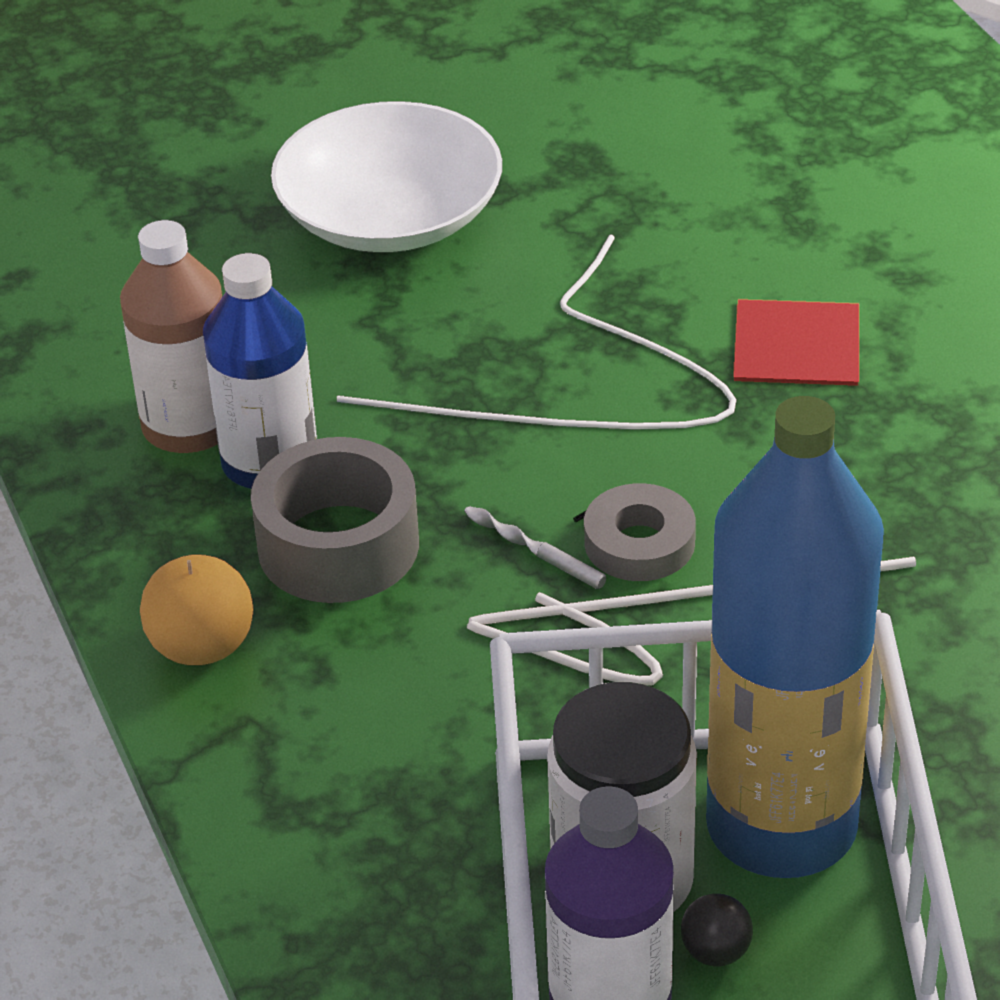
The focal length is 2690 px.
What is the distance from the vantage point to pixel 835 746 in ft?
4.802

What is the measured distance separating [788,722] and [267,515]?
410 mm

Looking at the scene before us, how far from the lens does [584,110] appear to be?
2.096 m

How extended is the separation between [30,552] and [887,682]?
0.601m

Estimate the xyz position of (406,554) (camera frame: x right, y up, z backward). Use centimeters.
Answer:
(-6.0, -3.5, -171.4)

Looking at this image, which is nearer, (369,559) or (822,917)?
(822,917)

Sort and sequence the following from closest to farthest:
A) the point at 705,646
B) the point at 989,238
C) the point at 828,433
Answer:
the point at 828,433
the point at 705,646
the point at 989,238

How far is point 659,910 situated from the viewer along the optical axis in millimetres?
1390

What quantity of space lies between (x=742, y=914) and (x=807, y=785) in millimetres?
79

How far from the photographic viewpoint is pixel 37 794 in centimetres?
252.7

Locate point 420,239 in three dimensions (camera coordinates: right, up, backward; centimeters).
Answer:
(-5.7, 18.7, -192.5)

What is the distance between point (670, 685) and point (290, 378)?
1.047 ft

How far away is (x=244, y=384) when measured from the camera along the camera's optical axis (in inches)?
67.87

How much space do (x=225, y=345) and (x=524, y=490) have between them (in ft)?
0.728

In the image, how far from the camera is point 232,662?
167.0 cm

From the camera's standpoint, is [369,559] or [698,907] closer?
[698,907]

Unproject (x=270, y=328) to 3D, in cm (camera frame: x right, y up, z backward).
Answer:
(-14.6, 10.9, -170.9)

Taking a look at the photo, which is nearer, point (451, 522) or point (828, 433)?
point (828, 433)

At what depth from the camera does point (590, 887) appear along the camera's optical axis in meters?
1.376

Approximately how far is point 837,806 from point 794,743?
6.9 centimetres

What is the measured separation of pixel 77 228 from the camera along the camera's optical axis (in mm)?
2005

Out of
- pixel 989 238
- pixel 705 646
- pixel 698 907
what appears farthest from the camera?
pixel 989 238

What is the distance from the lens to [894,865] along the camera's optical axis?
1.519m
